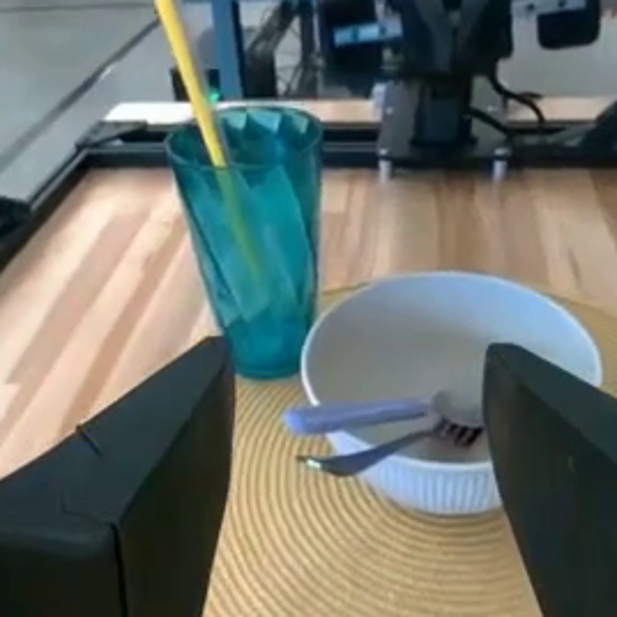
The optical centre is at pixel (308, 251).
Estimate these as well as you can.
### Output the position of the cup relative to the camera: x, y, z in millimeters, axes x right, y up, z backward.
[-32, 15, -431]

